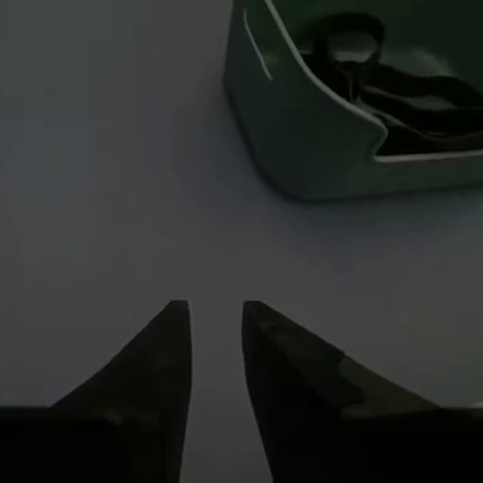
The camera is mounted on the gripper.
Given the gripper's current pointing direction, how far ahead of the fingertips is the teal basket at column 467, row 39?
23.5 centimeters
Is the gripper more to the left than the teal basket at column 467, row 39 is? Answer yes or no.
yes
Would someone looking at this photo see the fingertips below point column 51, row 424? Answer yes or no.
no
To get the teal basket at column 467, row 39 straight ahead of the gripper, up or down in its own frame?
up
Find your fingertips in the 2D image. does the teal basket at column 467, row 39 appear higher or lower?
higher
